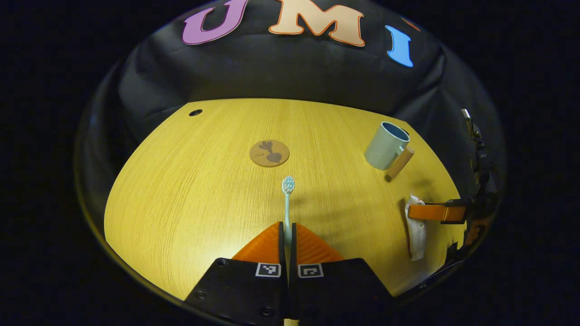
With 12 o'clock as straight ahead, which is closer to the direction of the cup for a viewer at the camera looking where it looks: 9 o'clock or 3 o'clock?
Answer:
3 o'clock
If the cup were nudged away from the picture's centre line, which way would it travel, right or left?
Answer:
Right
